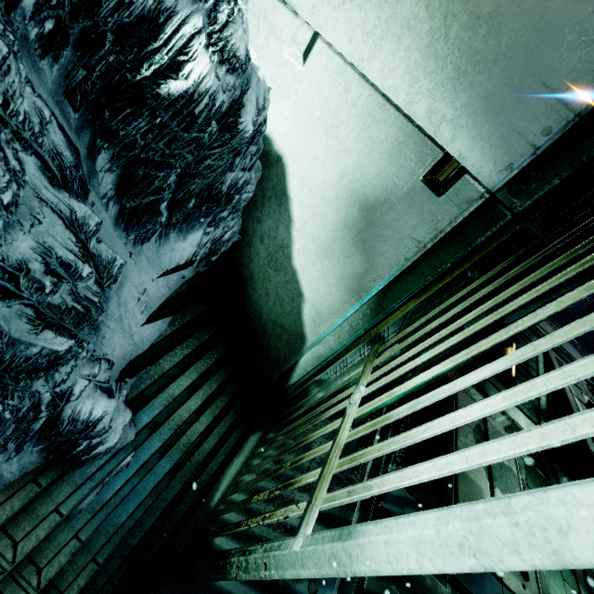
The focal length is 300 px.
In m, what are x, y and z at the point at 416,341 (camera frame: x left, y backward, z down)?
(-0.79, -1.98, 0.29)

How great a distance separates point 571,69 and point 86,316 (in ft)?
6.93

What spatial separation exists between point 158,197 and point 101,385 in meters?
0.90

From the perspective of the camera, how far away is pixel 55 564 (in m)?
1.38

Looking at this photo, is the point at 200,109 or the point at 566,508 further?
the point at 200,109

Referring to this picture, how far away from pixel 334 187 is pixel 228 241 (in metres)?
0.84

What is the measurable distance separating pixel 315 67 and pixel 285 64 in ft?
0.58

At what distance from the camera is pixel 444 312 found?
181 cm

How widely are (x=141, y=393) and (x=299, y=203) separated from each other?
1.50 metres

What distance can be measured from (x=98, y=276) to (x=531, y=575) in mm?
5622

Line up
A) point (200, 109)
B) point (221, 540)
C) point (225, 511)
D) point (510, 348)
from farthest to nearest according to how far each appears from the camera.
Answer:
point (510, 348) > point (221, 540) > point (225, 511) > point (200, 109)

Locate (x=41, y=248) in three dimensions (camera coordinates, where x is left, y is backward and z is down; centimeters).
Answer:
(68, -79, -13)

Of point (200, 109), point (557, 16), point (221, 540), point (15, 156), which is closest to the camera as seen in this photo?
point (15, 156)

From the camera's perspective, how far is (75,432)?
1.32 metres

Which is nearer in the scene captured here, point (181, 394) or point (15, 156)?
point (15, 156)

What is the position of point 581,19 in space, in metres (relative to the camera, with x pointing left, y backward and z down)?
(-1.07, -1.12, -1.04)

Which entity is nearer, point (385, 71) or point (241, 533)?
point (385, 71)

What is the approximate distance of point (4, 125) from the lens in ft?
2.14

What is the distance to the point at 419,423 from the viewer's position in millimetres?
4227

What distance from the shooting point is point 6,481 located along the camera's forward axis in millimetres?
1222

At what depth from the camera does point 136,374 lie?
5.71 feet

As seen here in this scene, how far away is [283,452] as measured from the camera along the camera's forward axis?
1.94 meters

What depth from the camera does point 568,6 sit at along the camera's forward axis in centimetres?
112
